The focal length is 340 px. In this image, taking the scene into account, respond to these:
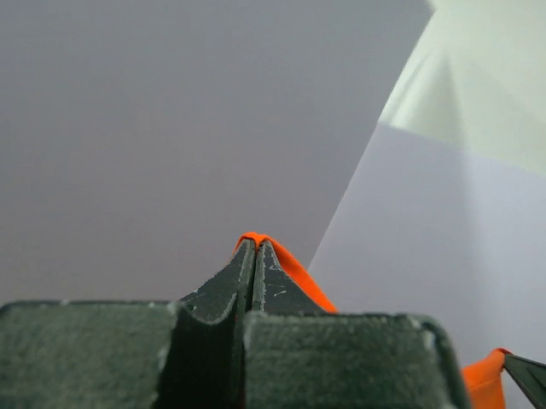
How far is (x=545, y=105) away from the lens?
73.6 centimetres

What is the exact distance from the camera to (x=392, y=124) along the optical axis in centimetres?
97.3

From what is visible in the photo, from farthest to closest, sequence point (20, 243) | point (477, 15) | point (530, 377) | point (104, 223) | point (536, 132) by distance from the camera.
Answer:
point (477, 15) → point (536, 132) → point (104, 223) → point (20, 243) → point (530, 377)

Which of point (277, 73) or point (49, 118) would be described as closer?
point (49, 118)

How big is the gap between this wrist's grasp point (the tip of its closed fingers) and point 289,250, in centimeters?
82.7

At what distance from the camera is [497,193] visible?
2.521 ft

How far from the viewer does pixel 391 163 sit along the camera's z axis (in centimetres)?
95.6

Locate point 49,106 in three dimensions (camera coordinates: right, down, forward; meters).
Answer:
(-0.313, -0.141, 0.466)

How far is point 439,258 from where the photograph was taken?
829 millimetres

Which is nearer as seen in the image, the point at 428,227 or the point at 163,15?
the point at 163,15

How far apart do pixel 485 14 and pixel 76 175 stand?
102.2cm

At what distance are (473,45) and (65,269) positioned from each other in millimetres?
1069

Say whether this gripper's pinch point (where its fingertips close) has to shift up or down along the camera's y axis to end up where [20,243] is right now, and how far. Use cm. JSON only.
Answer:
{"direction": "down", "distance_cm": 3.9}

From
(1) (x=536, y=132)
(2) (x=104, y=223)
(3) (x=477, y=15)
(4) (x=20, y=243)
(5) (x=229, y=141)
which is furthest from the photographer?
(3) (x=477, y=15)

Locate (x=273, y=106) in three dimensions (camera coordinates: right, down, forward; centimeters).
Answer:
(0.4, -21.4, 71.6)

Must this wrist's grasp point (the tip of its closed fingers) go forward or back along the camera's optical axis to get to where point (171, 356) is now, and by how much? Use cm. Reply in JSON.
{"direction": "back", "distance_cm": 11.4}

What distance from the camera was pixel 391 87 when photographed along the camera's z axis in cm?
95.9

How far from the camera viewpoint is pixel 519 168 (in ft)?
2.457

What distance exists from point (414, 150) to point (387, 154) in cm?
7.5

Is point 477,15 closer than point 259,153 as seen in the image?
No

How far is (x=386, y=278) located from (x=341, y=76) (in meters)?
0.543

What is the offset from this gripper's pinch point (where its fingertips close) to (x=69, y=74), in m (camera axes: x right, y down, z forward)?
(-0.279, -0.204, 0.316)

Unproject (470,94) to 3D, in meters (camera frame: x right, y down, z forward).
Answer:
(0.509, -0.289, 0.847)

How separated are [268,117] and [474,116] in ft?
1.741

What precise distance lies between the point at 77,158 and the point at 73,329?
1.859 feet

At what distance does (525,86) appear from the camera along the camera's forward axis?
0.768 m

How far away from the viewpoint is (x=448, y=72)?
0.891m
